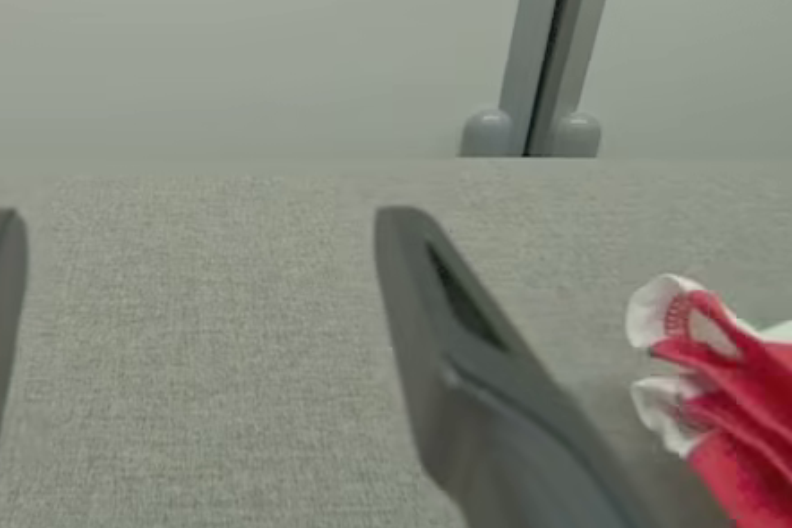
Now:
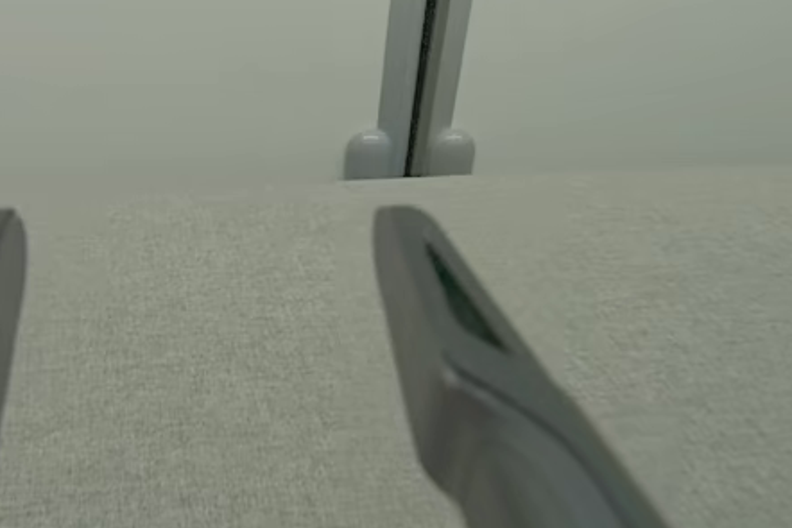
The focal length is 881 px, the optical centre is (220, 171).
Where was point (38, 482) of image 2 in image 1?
[208, 445]
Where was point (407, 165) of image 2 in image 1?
[527, 146]
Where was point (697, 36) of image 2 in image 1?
out of view
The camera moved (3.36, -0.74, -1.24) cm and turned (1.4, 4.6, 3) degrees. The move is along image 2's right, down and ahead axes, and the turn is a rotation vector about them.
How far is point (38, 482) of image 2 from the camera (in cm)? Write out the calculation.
Same point in image 1: (208, 445)
Lens distortion: small
Corrected for the turn = (208, 445) rotated by (-1.4, -4.6, -3) degrees = (152, 472)
Shift in x = 152 - 38 = 114 px
Pixels from centre = 152 - 220 = -68 px
Depth = (focal length × move right - pixels from centre × move ahead) / shift = (881 × 3.36 - (-68) × (-1.24)) / 114 = (2960.16 - 84.32) / 114 = 2875.84 / 114 = 25.2 cm
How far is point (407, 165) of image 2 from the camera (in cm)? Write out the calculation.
Same point in image 1: (527, 146)
Lens distortion: small
Corrected for the turn = (527, 146) rotated by (-1.4, -4.6, -3) degrees = (448, 154)
Shift in x = 448 - 407 = 41 px
Pixels from centre = 448 - 220 = 228 px
Depth = (focal length × move right - pixels from centre × move ahead) / shift = (881 × 3.36 - 228 × (-1.24)) / 41 = (2960.16 - (-282.72)) / 41 = 3242.88 / 41 = 79.1 cm
